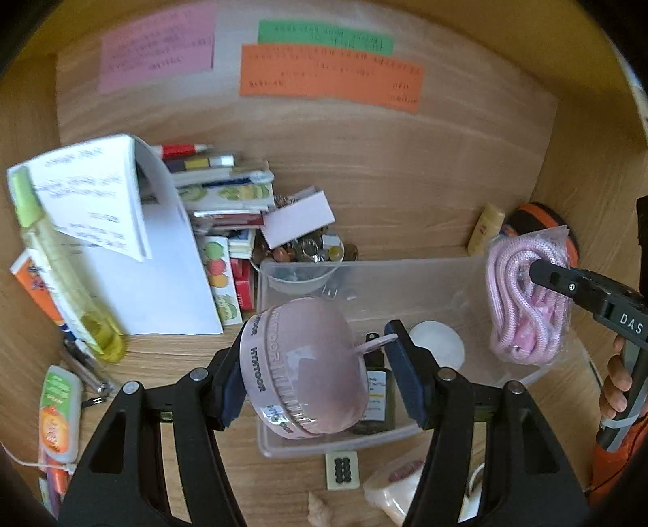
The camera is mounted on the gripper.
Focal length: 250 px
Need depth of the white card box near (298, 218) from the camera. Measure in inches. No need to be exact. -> Approximately 9 in
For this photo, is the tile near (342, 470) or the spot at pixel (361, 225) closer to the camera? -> The tile near (342, 470)
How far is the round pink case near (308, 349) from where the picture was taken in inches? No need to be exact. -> Approximately 3 in
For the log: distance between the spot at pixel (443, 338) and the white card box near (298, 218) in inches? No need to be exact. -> Approximately 7 in
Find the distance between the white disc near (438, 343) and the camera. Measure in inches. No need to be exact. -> Approximately 8 in
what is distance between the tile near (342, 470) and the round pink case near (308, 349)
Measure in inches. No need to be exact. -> Approximately 6 in
